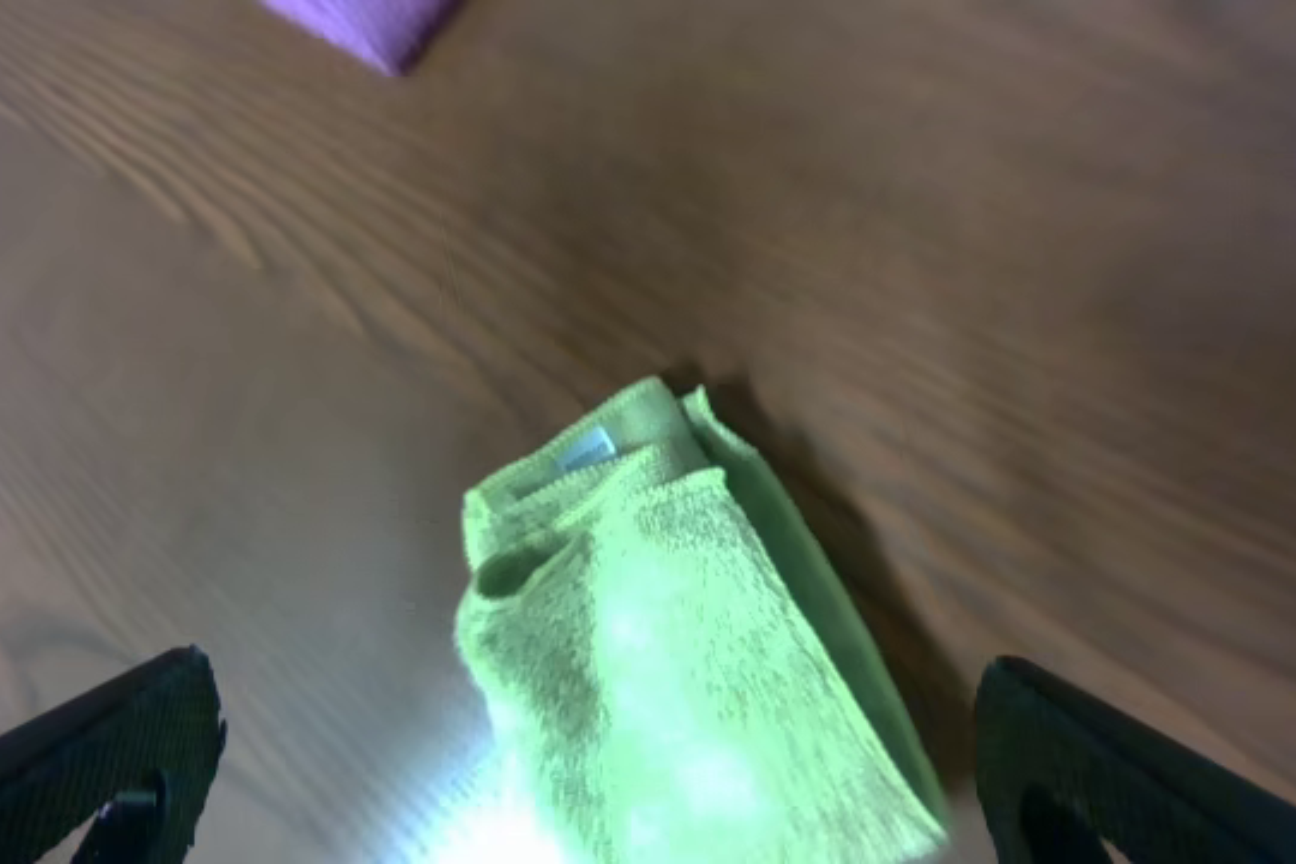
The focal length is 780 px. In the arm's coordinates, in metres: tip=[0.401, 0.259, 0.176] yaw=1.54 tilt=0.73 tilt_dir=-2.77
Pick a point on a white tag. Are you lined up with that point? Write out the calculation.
White tag: pixel (589, 447)
Going straight down, the gripper lands at: (744, 660)
Error right in the image ≈ -0.055 m
Error up in the image ≈ 0.069 m
Image right, in the arm's axes = (cos(yaw), sin(yaw)) = (cos(1.54), sin(1.54)) = (0.031, 1.000)
Image up, in the arm's axes = (-sin(yaw), cos(yaw)) = (-1.000, 0.031)
Move = error right × image right + error up × image up = -0.055 × (0.031, 1.000) + 0.069 × (-1.000, 0.031) = (-0.071, -0.053) m
Goal = tip + move = (0.401, 0.259) + (-0.071, -0.053) = (0.330, 0.206) m
Length of the move = √((-0.071)² + (-0.053)²) = 0.089 m
Lined up (within 0.02 m)? 0.089 ≥ 0.02, so no
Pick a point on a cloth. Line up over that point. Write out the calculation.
Cloth: pixel (702, 723)
Going straight down, the gripper lands at: (744, 660)
Error right in the image ≈ -0.013 m
Error up in the image ≈ -0.017 m
Image right, in the arm's axes = (cos(yaw), sin(yaw)) = (cos(1.54), sin(1.54)) = (0.031, 1.000)
Image up, in the arm's axes = (-sin(yaw), cos(yaw)) = (-1.000, 0.031)
Move = error right × image right + error up × image up = -0.013 × (0.031, 1.000) + (-0.017) × (-1.000, 0.031) = (0.017, -0.014) m
Goal = tip + move = (0.401, 0.259) + (0.017, -0.014) = (0.418, 0.245) m
Length of the move = √(0.017² + (-0.014)²) = 0.022 m
Lined up to begin with (within 0.02 m)? 0.022 ≥ 0.02, so no
